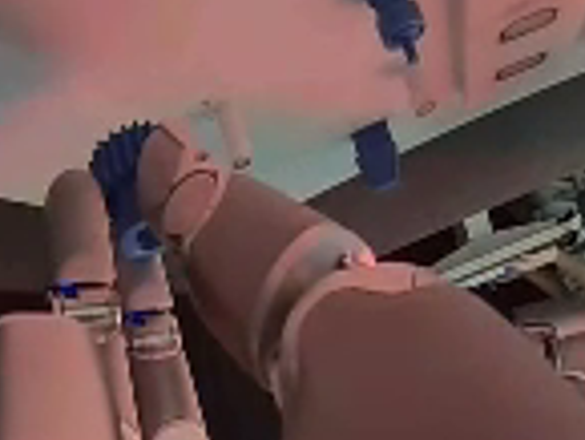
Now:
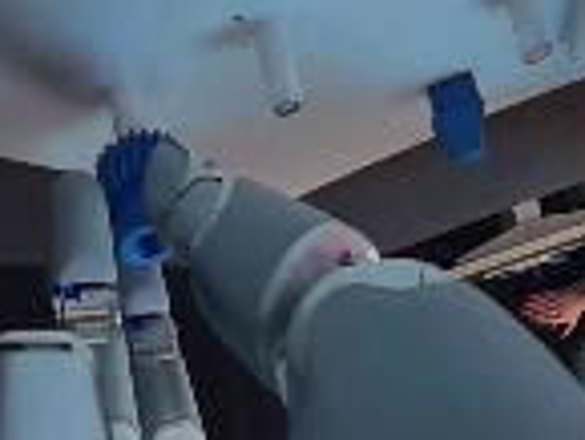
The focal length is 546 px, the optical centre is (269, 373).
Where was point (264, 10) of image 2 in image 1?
[223, 94]
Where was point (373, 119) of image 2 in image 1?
[309, 163]
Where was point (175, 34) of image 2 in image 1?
[162, 116]
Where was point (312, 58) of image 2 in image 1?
[258, 123]
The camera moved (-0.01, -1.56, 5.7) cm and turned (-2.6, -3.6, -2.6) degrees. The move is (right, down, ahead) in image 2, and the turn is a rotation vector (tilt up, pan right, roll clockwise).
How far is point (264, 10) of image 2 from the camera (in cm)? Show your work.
Same point in image 1: (223, 94)
Lens distortion: too large to triangulate
Depth ≈ 12.2 cm
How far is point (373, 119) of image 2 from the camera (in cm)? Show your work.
Same point in image 1: (309, 163)
Lens distortion: too large to triangulate
Depth ≈ 21.0 cm
